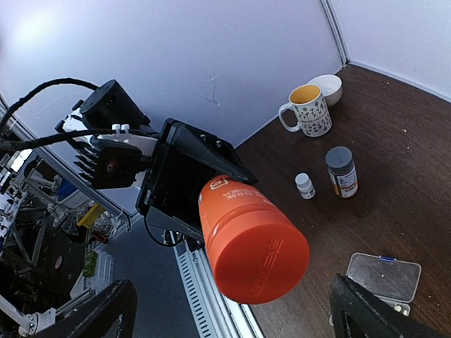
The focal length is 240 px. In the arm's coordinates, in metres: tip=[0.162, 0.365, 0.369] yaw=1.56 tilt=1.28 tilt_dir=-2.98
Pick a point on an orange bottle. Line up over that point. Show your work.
Orange bottle: at (258, 255)
Going straight down, the gripper lands at: (262, 308)
Offset right in the image ≈ 0.010 m
Offset up in the image ≈ 0.021 m
Image right, in the arm's axes = (cos(yaw), sin(yaw)) = (cos(1.56), sin(1.56)) = (0.011, 1.000)
Image up, in the arm's axes = (-sin(yaw), cos(yaw)) = (-1.000, 0.011)
Move = offset right × image right + offset up × image up = 0.010 × (0.011, 1.000) + 0.021 × (-1.000, 0.011) = (-0.021, 0.010) m
Target = tip + move = (0.162, 0.365) + (-0.021, 0.010) = (0.141, 0.375) m
Length of the move = √((-0.021)² + 0.010²) = 0.023 m
Lined up already (within 0.02 m)? 0.023 ≥ 0.02, so no
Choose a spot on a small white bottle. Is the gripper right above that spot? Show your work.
Small white bottle: at (306, 188)
Going straight down, the gripper lands at: (262, 308)
Offset right in the image ≈ 0.013 m
Offset up in the image ≈ 0.294 m
Image right, in the arm's axes = (cos(yaw), sin(yaw)) = (cos(1.56), sin(1.56)) = (0.011, 1.000)
Image up, in the arm's axes = (-sin(yaw), cos(yaw)) = (-1.000, 0.011)
Move = offset right × image right + offset up × image up = 0.013 × (0.011, 1.000) + 0.294 × (-1.000, 0.011) = (-0.294, 0.016) m
Target = tip + move = (0.162, 0.365) + (-0.294, 0.016) = (-0.132, 0.381) m
Length of the move = √((-0.294)² + 0.016²) = 0.294 m
Lined up (within 0.02 m)? 0.294 ≥ 0.02, so no
